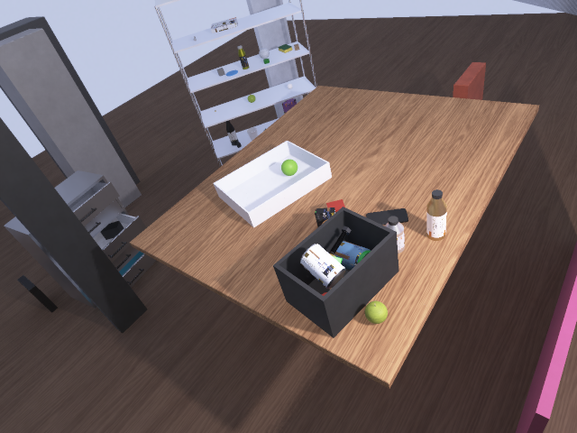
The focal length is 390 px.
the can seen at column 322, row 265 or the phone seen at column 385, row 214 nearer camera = can
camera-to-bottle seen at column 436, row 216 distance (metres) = 1.2
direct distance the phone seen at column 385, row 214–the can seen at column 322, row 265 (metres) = 0.5
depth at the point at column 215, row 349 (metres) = 2.0
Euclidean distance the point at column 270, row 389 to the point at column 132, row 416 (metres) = 0.7
